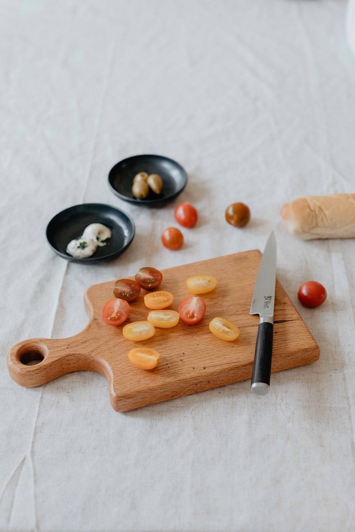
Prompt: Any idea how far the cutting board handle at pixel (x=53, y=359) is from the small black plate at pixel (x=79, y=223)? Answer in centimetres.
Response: Approximately 24.1 cm.

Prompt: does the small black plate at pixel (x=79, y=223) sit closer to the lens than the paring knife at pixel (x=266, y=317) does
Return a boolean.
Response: False

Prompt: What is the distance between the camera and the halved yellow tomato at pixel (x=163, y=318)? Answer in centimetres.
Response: Close to 72.7 cm.

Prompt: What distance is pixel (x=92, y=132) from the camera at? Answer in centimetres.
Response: That's 108.6 cm.

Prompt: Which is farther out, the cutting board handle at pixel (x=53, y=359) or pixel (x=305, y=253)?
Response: pixel (x=305, y=253)

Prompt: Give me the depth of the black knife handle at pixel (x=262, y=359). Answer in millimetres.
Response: 679 mm, roughly.

